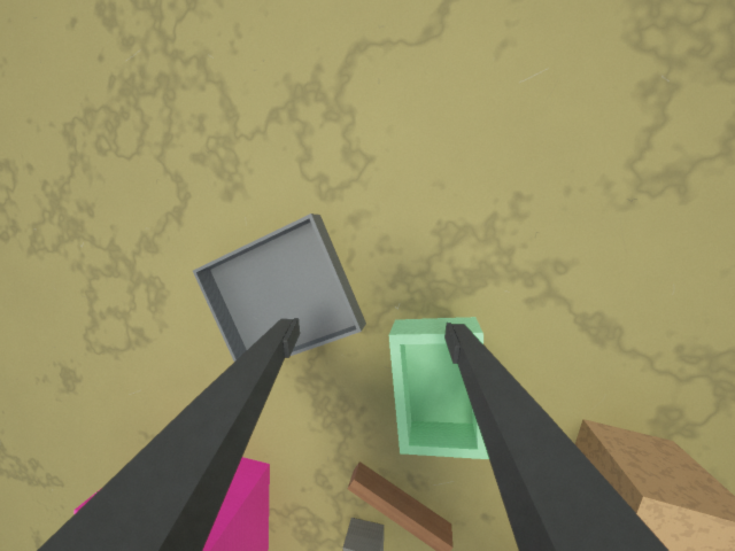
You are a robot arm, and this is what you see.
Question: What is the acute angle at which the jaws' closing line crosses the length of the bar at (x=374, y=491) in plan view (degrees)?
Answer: Around 28 deg.

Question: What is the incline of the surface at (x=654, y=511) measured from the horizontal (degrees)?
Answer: Around 0 deg.

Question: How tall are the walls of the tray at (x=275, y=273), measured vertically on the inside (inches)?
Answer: Around 0.5 in.

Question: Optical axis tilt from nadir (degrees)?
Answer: Around 15 deg.

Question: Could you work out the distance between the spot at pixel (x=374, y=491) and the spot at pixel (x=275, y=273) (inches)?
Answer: Around 6.2 in.

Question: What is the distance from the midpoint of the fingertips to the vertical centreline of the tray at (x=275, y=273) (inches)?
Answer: Around 2.9 in.

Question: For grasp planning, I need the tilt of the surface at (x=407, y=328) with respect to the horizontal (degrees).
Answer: Around 89 deg.

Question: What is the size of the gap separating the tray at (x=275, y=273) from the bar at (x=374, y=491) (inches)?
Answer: Around 3.6 in.

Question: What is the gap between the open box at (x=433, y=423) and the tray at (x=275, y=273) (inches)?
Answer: Around 0.7 in.

